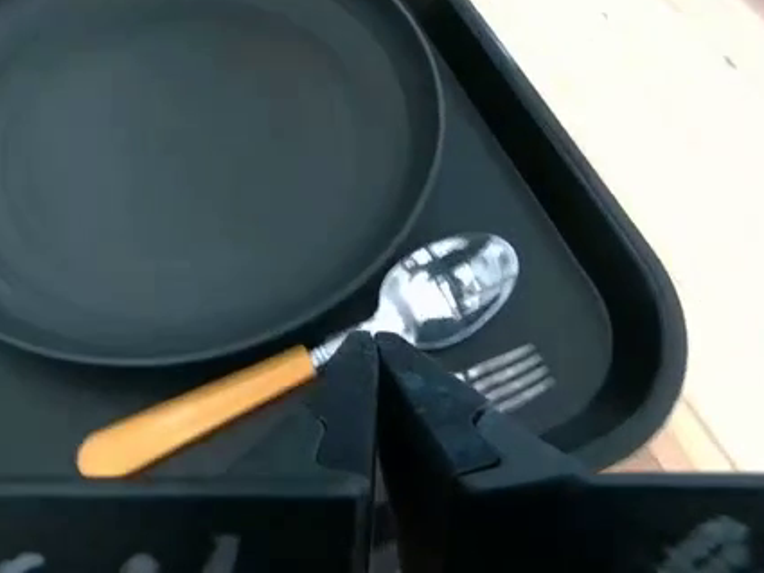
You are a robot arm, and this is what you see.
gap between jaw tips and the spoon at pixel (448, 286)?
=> 13.1 cm
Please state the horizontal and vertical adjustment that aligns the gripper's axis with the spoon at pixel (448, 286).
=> right 4.0 cm, then down 3.9 cm
